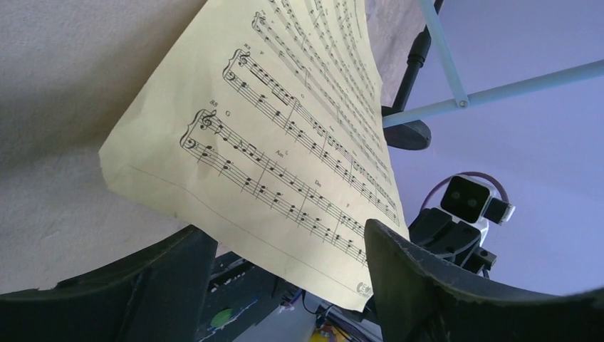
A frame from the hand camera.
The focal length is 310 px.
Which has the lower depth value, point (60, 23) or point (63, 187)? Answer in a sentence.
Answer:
Comparing point (60, 23) and point (63, 187), the smaller distance from the camera belongs to point (60, 23).
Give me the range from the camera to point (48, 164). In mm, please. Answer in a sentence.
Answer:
Looking through the camera, point (48, 164) is about 131 millimetres away.
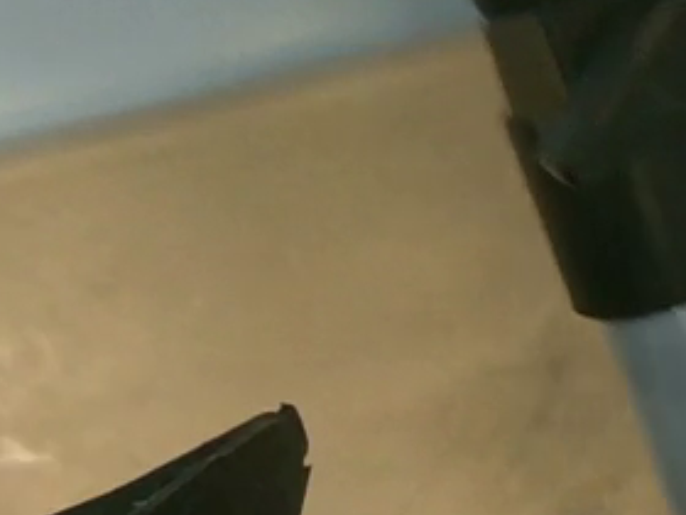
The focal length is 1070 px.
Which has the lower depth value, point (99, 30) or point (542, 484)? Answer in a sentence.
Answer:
Comparing point (99, 30) and point (542, 484), the smaller distance from the camera belongs to point (99, 30).
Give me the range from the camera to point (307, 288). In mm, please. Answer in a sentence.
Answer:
Looking through the camera, point (307, 288) is about 218 millimetres away.
